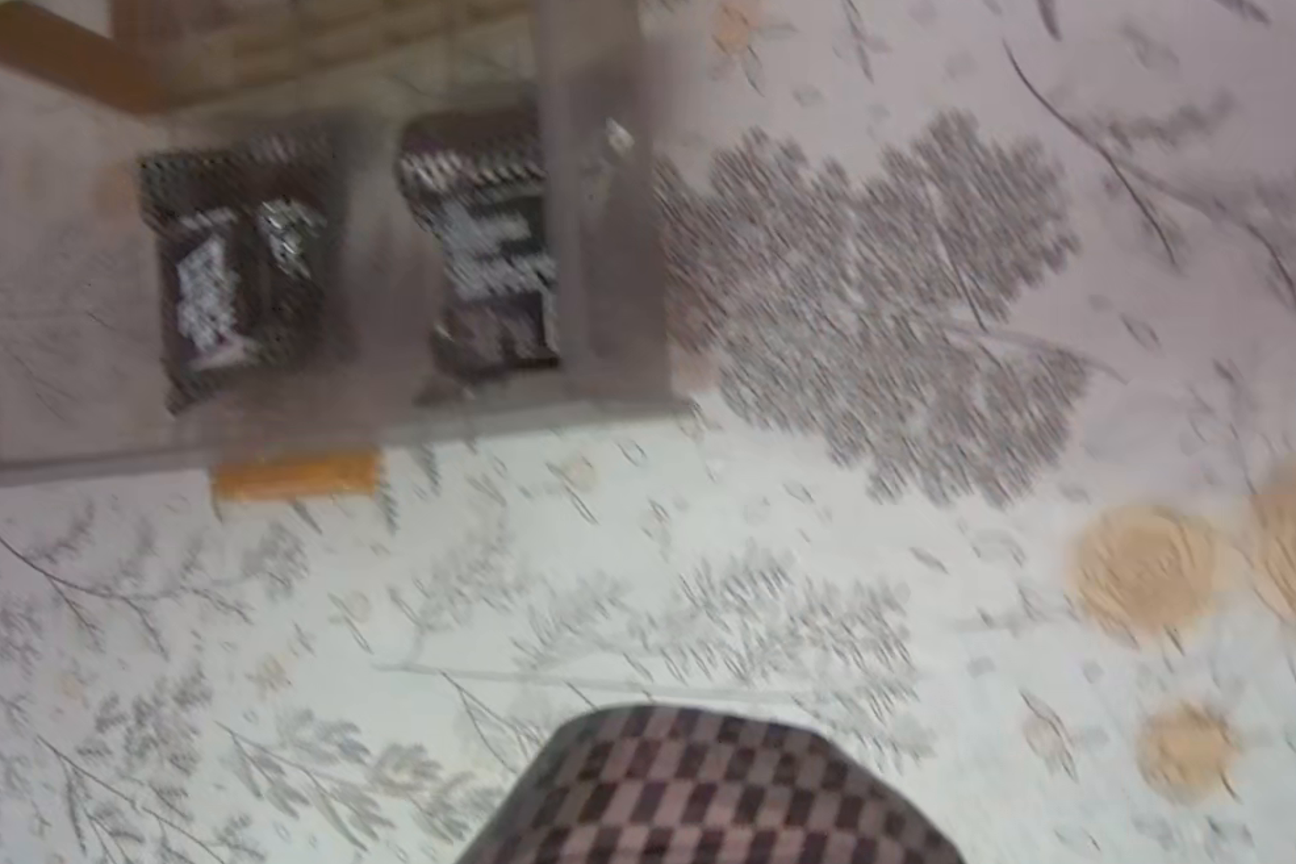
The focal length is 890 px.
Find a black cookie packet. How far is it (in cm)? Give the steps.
Location: (246, 212)
Edges: (236, 145), (270, 370)
Size in pixels = sqrt((270 - 236)^2 + (370 - 145)^2) = 228 px
Physical size: about 6.6 cm
Depth = focal length * physical size / size in pixels = 890 * 6.6 / 228 = 25.8 cm
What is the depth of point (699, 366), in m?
0.243
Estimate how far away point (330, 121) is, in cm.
28.5
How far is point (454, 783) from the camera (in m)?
0.271
